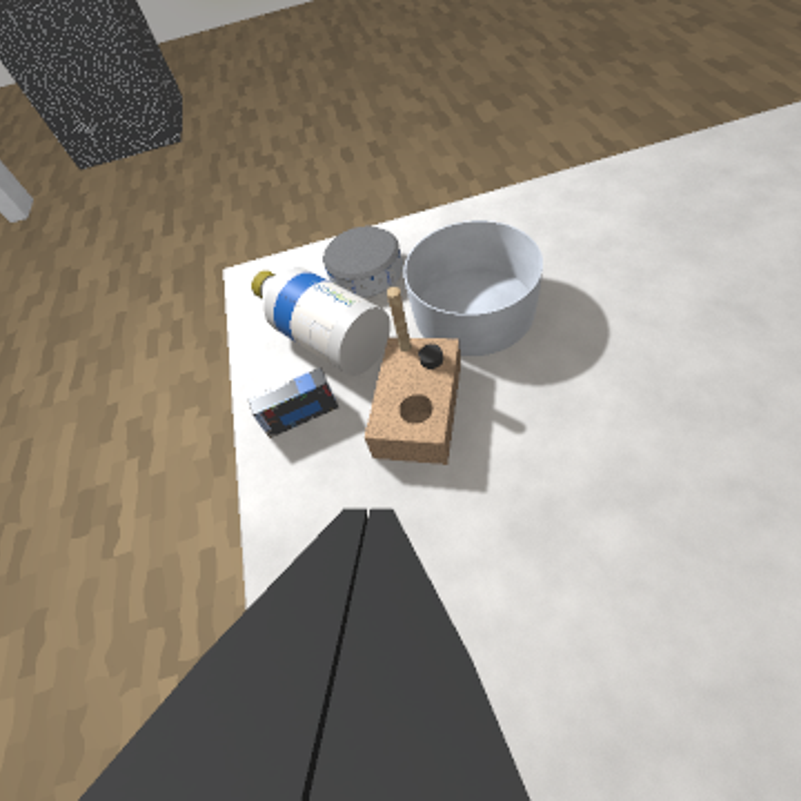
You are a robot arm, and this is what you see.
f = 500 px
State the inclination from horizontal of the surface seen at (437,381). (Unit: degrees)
Around 0 degrees.

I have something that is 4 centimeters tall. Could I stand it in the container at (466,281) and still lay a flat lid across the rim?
Yes.

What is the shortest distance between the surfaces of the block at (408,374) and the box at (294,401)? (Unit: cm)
Around 4 centimeters.

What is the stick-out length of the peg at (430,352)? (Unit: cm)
Around 1 centimeter.

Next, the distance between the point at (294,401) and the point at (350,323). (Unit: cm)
Around 8 centimeters.

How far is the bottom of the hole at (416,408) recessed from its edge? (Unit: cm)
Around 3 centimeters.

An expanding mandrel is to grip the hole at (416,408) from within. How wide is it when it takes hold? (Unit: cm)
Around 3 centimeters.

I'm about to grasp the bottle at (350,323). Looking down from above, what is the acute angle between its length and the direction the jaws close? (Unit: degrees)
Around 39 degrees.

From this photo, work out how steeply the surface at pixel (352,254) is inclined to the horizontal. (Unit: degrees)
Around 0 degrees.

